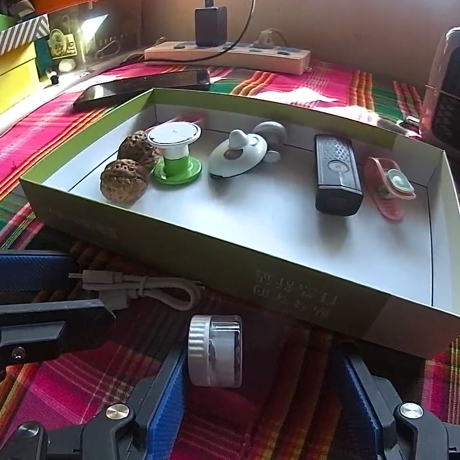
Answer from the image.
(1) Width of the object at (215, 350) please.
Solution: Approximately 0.7 in
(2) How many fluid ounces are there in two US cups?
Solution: 16 fluid ounces
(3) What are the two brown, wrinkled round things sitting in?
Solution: They are sitting in the shallow green box with the white inside.
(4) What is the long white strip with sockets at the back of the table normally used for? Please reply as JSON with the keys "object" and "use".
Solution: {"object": "power strip", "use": "supplying electricity to several plugged-in devices from one outlet"}
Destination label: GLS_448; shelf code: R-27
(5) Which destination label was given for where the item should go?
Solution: The destination label is GLS_448.
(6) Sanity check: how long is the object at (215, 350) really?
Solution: Approximately 1.0 in
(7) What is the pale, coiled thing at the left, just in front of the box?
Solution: It is a white cable, bundled up, with a plug on its end.
